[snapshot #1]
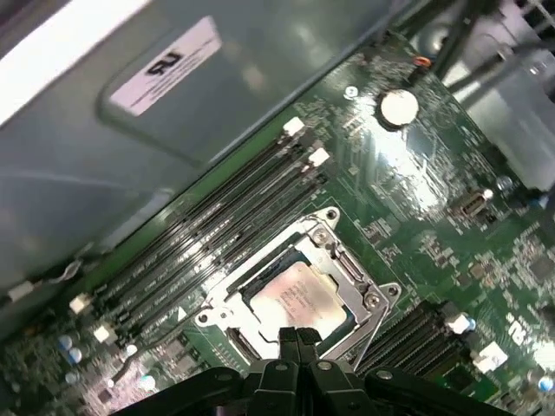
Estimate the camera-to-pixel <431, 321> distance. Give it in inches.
7.5
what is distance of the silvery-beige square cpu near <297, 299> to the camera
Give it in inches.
7.4
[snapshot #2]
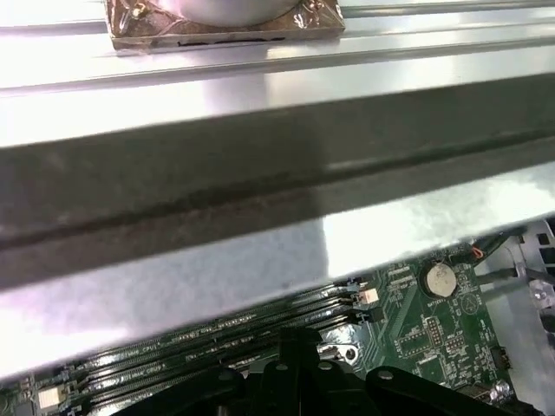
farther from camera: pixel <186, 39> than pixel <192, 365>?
Yes.
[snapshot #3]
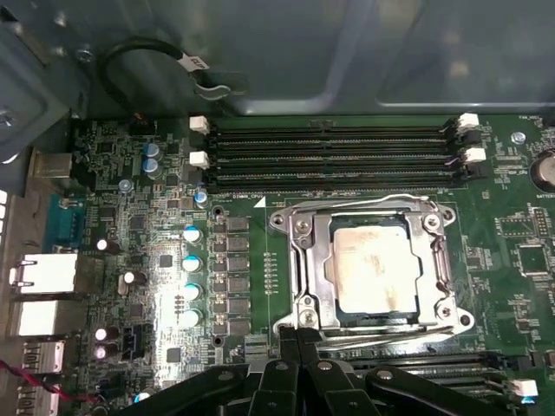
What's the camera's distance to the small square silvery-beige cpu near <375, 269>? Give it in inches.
6.8
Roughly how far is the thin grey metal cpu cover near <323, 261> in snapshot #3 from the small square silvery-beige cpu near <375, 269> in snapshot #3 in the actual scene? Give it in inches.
1.0
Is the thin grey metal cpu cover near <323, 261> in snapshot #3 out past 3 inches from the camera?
Yes.
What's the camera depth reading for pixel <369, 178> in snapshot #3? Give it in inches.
7.5
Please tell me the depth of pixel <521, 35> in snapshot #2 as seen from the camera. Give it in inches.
11.9
